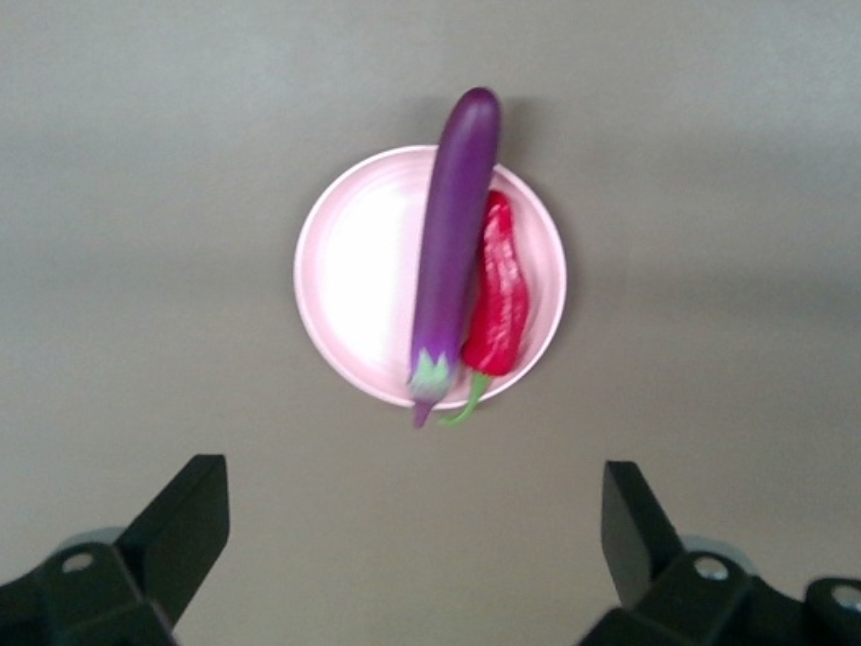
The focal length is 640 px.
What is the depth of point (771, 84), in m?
0.437
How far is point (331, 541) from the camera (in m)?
0.551
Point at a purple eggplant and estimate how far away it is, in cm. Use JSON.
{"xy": [468, 150], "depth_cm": 39.2}
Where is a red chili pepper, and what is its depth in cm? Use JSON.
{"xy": [504, 304], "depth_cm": 44.8}
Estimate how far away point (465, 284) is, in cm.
43.7
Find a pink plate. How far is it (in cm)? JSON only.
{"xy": [361, 234], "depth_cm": 47.9}
